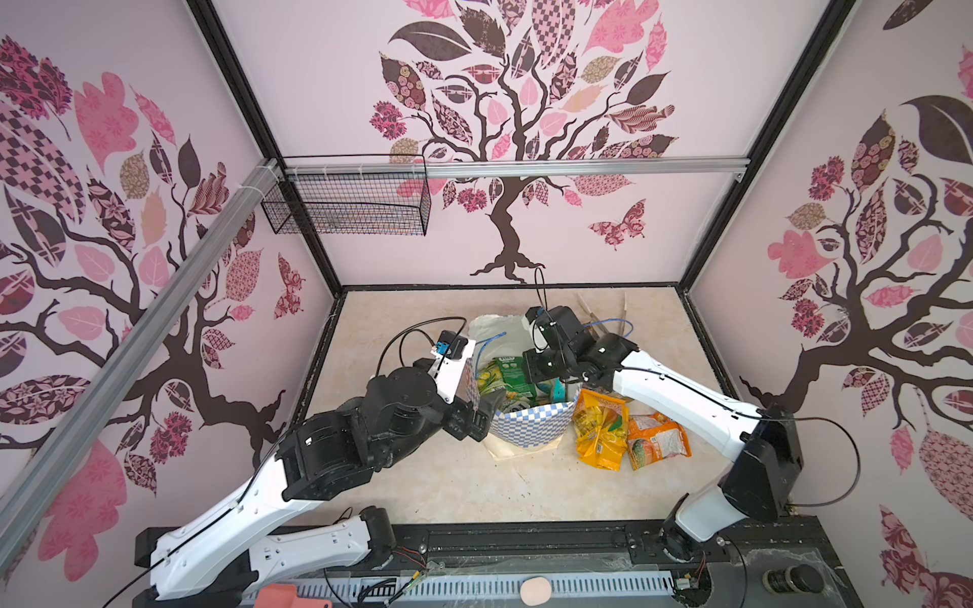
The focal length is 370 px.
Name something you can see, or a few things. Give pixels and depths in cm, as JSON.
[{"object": "black wire mesh basket", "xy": [357, 191], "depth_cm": 95.7}, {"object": "black metal frame post", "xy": [240, 81], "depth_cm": 76.8}, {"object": "black round knob", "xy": [803, 577], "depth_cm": 63.7}, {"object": "black base rail", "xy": [724, 576], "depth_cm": 72.6}]
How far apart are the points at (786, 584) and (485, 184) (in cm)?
106.8
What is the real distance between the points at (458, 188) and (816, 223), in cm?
82.7
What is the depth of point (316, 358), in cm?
113.1
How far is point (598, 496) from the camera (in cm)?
82.6
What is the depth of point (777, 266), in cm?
87.7
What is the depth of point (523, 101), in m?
0.839
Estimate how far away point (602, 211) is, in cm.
107.5
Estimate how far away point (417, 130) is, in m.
0.881
